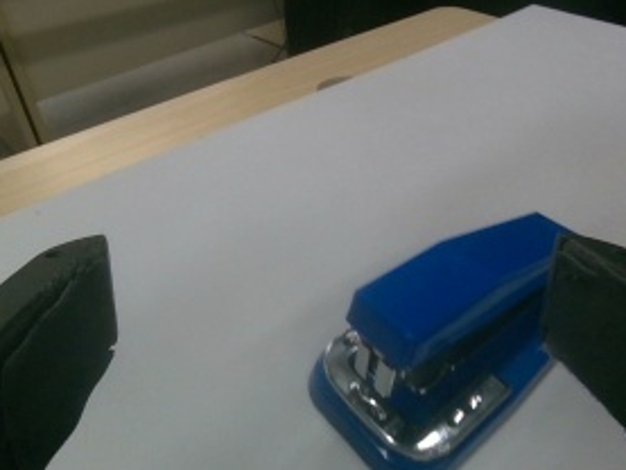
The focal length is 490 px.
What is the distance between the camera and the surface at (x=446, y=362) in inches?
Answer: 6.5 inches
For this photo, is the surface at (x=3, y=3) or the surface at (x=184, y=46) closer to the camera?
Answer: the surface at (x=3, y=3)
What's the camera depth reading for the surface at (x=263, y=276) in inches?
Answer: 8.9 inches
Say how far the surface at (x=184, y=46) is from the surface at (x=446, y=362). Answer in inches.
Answer: 60.1 inches
